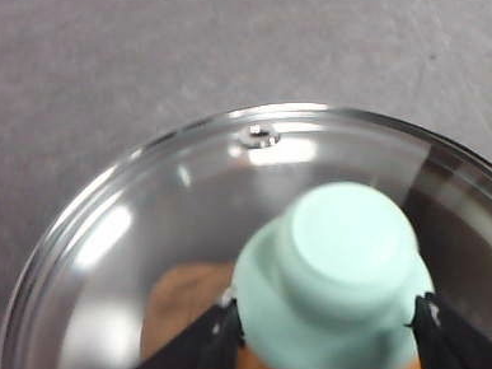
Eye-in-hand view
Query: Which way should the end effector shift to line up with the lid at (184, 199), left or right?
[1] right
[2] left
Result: 2
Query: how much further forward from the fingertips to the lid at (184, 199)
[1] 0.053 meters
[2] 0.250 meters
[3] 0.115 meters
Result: 1
